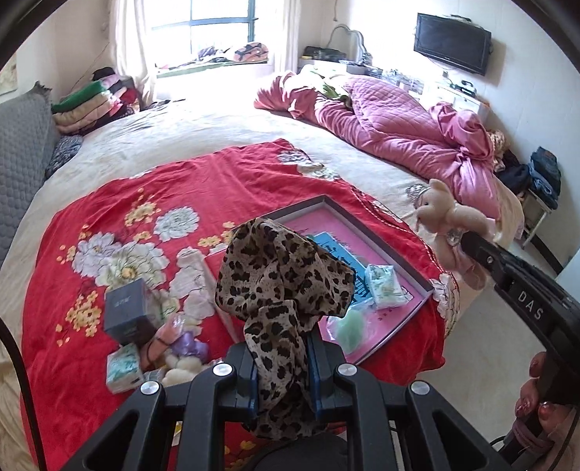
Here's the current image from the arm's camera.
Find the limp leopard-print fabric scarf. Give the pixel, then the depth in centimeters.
(285, 278), 10.7 cm
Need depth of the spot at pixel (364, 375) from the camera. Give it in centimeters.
The spot at pixel (364, 375) lies at roughly 7.0 cm from the camera.
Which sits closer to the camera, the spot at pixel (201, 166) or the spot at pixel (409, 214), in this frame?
Looking at the spot at pixel (201, 166) and the spot at pixel (409, 214), the camera sits closer to the spot at pixel (409, 214).
